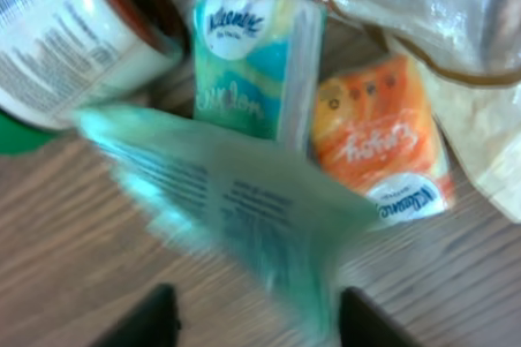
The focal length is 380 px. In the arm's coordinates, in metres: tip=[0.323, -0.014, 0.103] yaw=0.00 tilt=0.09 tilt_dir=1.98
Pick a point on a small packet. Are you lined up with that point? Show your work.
Small packet: at (258, 30)
Where the gripper would land: (270, 162)
Gap right in the image ≈ -0.004 m
Gap up in the image ≈ 0.066 m
Image right, in the arm's axes = (cos(yaw), sin(yaw)) = (cos(0.00), sin(0.00)) = (1.000, 0.000)
Image up, in the arm's axes = (-sin(yaw), cos(yaw)) = (0.000, 1.000)
Move = gap right * image right + gap up * image up = -0.004 * (1.000, 0.000) + 0.066 * (0.000, 1.000) = (-0.004, 0.066) m
New position = tip + move = (0.323, -0.014) + (-0.004, 0.066) = (0.319, 0.052) m
Distance to move = sqrt((-0.004)^2 + 0.066^2) = 0.066 m
Lined up (within 0.02 m)? 0.066 >= 0.02, so no
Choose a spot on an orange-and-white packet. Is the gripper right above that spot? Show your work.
Orange-and-white packet: at (378, 146)
Where the gripper would land: (270, 162)
Gap right in the image ≈ 0.049 m
Gap up in the image ≈ 0.018 m
Image right, in the arm's axes = (cos(yaw), sin(yaw)) = (cos(0.00), sin(0.00)) = (1.000, 0.000)
Image up, in the arm's axes = (-sin(yaw), cos(yaw)) = (0.000, 1.000)
Move = gap right * image right + gap up * image up = 0.049 * (1.000, 0.000) + 0.018 * (0.000, 1.000) = (0.049, 0.018) m
New position = tip + move = (0.323, -0.014) + (0.049, 0.018) = (0.372, 0.004) m
Distance to move = sqrt(0.049^2 + 0.018^2) = 0.052 m
Lined up (within 0.02 m)? 0.052 >= 0.02, so no
